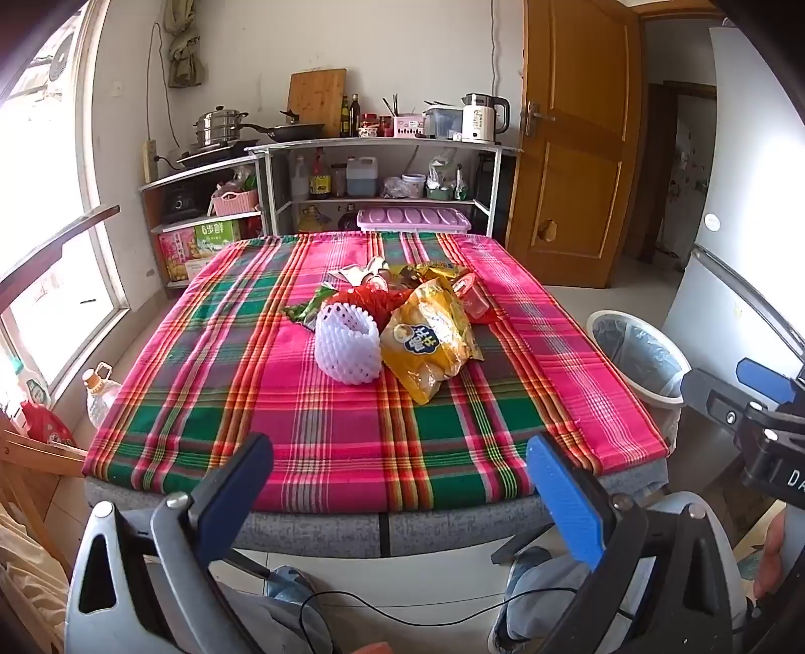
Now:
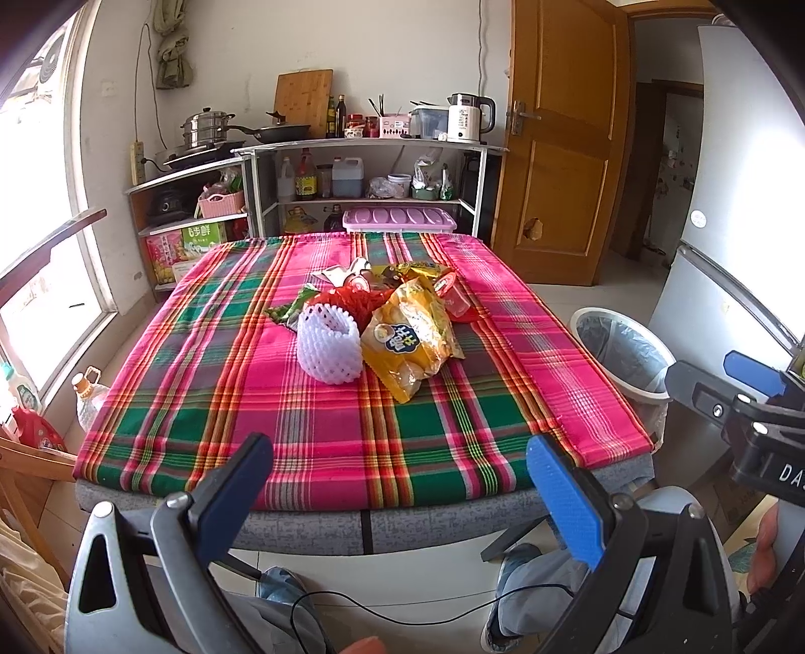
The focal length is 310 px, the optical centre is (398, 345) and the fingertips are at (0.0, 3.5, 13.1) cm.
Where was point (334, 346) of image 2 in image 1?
[353, 346]
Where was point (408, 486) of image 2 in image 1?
[428, 488]
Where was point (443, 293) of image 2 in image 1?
[461, 293]
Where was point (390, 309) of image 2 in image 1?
[409, 309]
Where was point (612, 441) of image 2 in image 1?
[629, 445]
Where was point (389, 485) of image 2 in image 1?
[408, 487]
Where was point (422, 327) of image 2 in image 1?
[442, 328]
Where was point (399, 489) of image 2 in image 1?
[418, 492]
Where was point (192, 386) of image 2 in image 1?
[207, 384]
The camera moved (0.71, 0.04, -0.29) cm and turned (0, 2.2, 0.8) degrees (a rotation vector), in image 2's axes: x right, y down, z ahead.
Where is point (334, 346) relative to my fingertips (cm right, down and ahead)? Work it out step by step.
Match in image 1: (353, 346)
Lens distortion: small
Without the rotation = (353, 346) rotated by (0, -2.2, -0.8) degrees = (341, 347)
Shift in x = 341 - 334 = 7 px, too small to triangulate
Depth by eye: about 26.1 cm
Right of the camera = (x - centre x) * depth / focal length = (334 - 398) * 26.1 / 310 = -5.4 cm
Down from the camera = (y - centre y) * depth / focal length = (346 - 345) * 26.1 / 310 = 0.1 cm
From the fingertips = (right, down, depth) - fingertips = (-5.4, 0.1, 26.1) - (0.0, 3.5, 13.1) = (-5.4, -3.4, 13.0) cm
Is that point where the fingertips would close? no
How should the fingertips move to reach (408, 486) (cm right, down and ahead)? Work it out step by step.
Match in image 1: (428, 488)
Lens distortion: too large to triangulate
Depth by eye: about 19.6 cm
Right of the camera: about 0.7 cm
Down from the camera: about 9.6 cm
From the fingertips = (right, down, depth) - fingertips = (0.7, 9.6, 19.6) - (0.0, 3.5, 13.1) = (0.7, 6.1, 6.5) cm
Is that point where the fingertips would close? no
